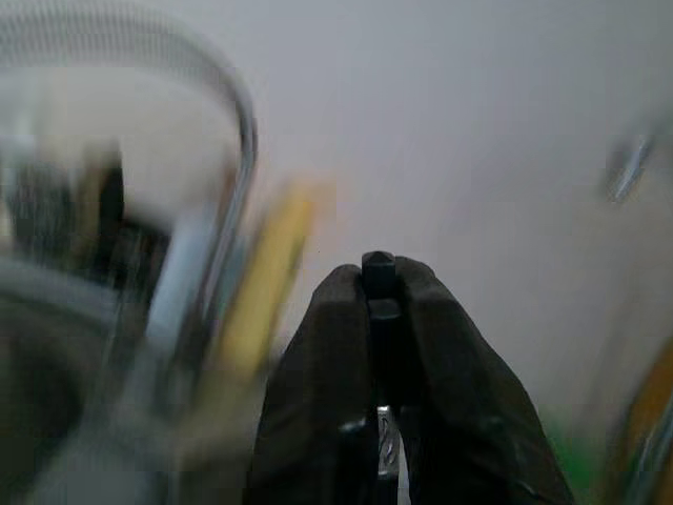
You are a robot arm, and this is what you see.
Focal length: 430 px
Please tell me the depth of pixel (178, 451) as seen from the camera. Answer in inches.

9.7in.

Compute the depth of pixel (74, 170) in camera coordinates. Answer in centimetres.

Approximately 38.5cm.

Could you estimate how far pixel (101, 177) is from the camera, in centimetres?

Depth: 35.4cm.

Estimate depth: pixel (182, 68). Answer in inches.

About 16.0in from the camera.

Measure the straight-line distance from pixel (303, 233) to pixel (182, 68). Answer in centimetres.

Straight line: 19.7cm.

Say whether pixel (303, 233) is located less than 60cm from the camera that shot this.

Yep.

